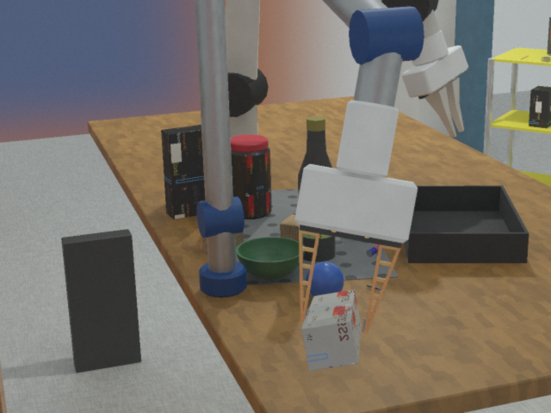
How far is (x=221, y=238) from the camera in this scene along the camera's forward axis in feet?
4.655

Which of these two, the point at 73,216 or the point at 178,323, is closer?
the point at 178,323

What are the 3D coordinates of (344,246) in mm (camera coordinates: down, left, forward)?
(67, -117, 1623)

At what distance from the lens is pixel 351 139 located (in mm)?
963

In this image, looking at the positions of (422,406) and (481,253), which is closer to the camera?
(422,406)

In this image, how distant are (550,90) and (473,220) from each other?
5.421ft

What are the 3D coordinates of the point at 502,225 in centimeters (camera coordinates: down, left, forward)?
(3.4, -39.9, 169.6)

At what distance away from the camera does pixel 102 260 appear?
304.3 cm

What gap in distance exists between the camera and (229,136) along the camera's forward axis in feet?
4.547

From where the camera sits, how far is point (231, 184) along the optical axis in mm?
1406

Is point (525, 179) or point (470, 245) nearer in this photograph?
point (470, 245)

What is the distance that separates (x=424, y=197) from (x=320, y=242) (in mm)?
307

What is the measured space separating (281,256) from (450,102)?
545mm

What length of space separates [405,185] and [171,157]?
0.833 m

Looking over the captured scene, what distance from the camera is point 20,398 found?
2989mm

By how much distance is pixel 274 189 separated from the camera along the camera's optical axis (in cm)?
193.0

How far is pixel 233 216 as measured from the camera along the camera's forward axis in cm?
140.8
